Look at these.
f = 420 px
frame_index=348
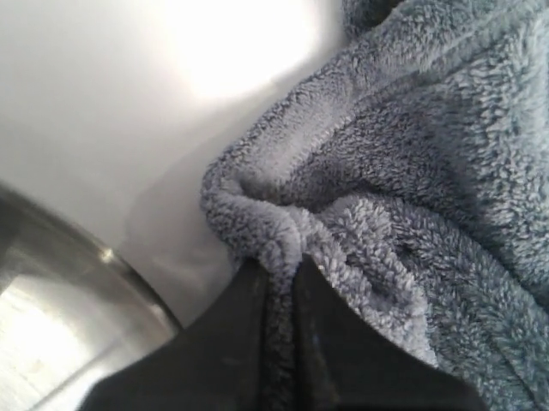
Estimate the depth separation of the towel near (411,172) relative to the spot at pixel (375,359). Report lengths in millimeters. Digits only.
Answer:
90
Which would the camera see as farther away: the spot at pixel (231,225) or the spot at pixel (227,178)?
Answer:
spot at pixel (227,178)
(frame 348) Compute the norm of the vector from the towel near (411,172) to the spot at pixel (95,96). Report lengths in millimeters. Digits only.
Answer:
109
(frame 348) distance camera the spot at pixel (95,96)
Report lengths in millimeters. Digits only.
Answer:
125
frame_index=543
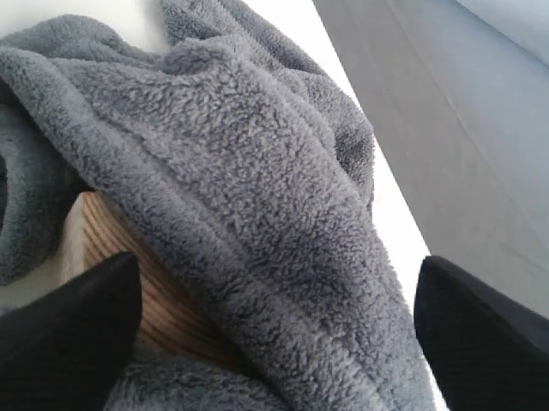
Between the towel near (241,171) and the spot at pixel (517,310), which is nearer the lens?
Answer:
spot at pixel (517,310)
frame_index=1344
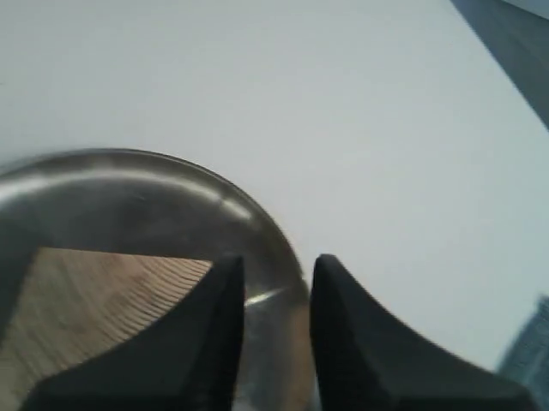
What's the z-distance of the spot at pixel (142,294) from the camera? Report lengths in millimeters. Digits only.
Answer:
198
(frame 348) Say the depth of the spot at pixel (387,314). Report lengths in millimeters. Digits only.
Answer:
120
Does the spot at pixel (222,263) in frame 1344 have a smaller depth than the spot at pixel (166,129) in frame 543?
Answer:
yep
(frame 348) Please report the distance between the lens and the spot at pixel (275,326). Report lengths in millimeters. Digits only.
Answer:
104
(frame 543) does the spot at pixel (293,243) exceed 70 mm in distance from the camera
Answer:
yep
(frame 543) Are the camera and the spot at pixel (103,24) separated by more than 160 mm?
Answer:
yep
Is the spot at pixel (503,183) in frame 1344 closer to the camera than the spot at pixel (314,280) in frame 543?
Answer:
nope
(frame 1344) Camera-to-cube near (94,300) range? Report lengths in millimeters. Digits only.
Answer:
192
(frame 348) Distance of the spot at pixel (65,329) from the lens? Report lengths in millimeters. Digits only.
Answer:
126
